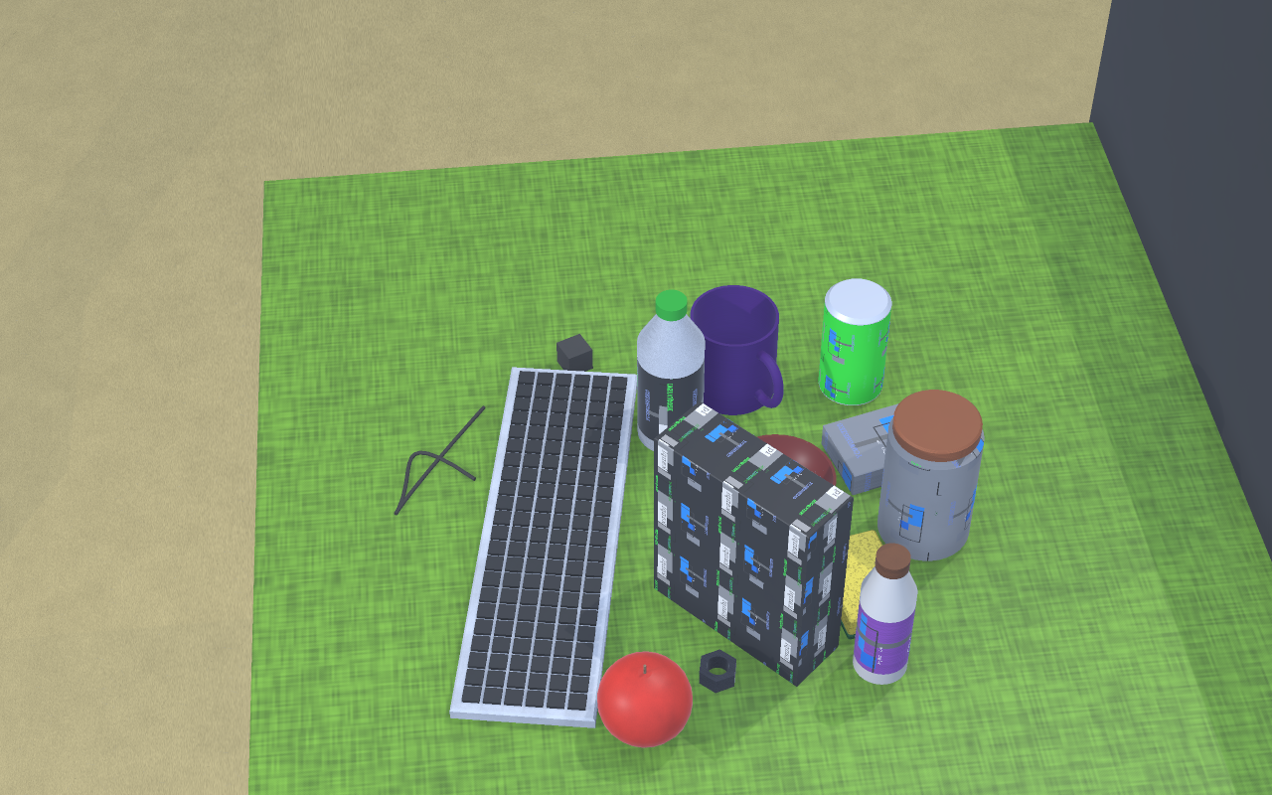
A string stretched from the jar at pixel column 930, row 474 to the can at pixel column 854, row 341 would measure 0.22 metres.
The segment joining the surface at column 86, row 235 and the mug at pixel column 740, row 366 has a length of 1.87 metres.
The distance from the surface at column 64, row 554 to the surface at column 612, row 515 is 1.37 metres.
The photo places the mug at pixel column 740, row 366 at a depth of 2.11 metres.
